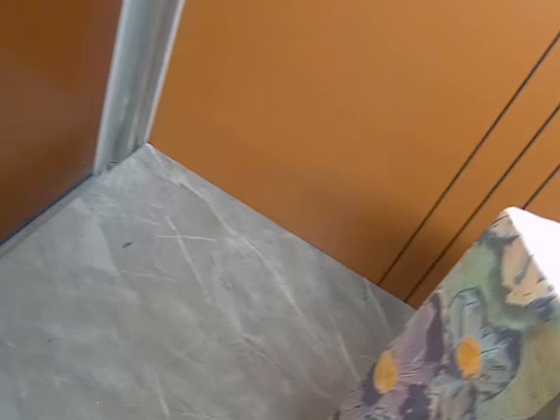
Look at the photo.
I need to know: is the surface at (163, 251) over 30 centimetres from the camera? Yes or no?
Answer: Yes
I need to know: is the surface at (50, 29) over 60 centimetres from the camera? Yes or no?
Answer: No
I need to know: is the surface at (551, 252) over 50 centimetres from the camera? Yes or no?
Answer: No
I need to know: is the surface at (23, 33) over 20 centimetres from the camera? Yes or no?
Answer: Yes
I need to know: is the surface at (137, 128) over 130 centimetres from the camera? Yes or no?
Answer: No
I need to know: is the surface at (33, 356) over 20 centimetres from the camera? Yes or no?
Answer: Yes
quick q: the surface at (78, 117) under 68 centimetres from the cam? Yes or no?
Answer: Yes
